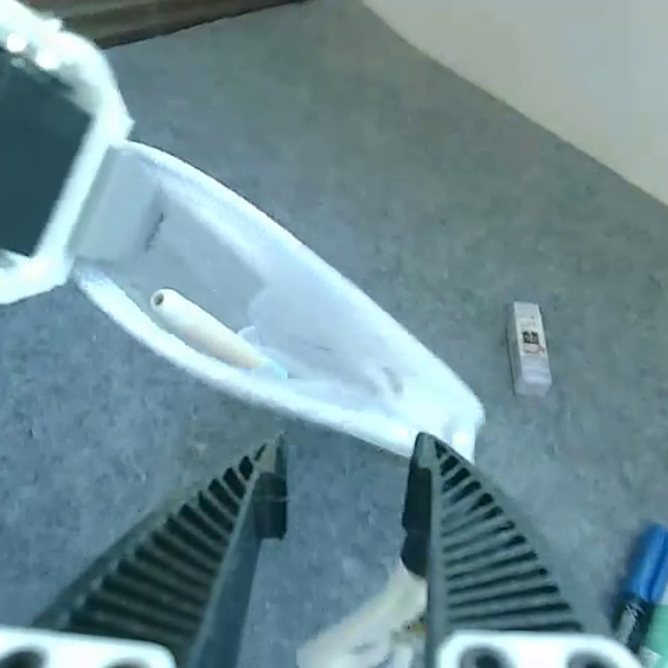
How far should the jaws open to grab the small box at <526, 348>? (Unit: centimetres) 2.0 cm
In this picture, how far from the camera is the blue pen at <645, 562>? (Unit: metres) 0.294 m
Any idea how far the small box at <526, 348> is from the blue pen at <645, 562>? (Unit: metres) 0.123 m
